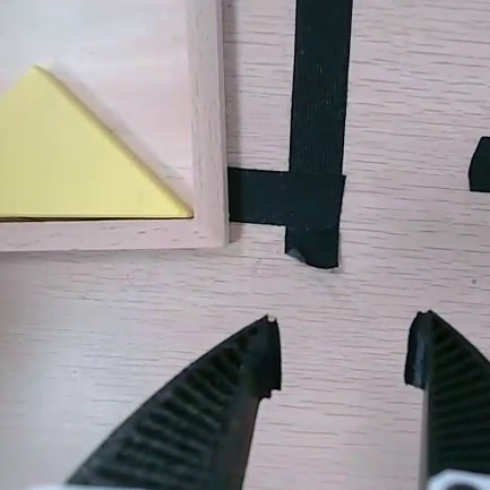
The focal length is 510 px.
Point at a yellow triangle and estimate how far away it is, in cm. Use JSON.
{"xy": [41, 158], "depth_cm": 16.9}
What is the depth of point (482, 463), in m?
0.084
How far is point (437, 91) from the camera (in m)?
0.173
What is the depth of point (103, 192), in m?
0.171
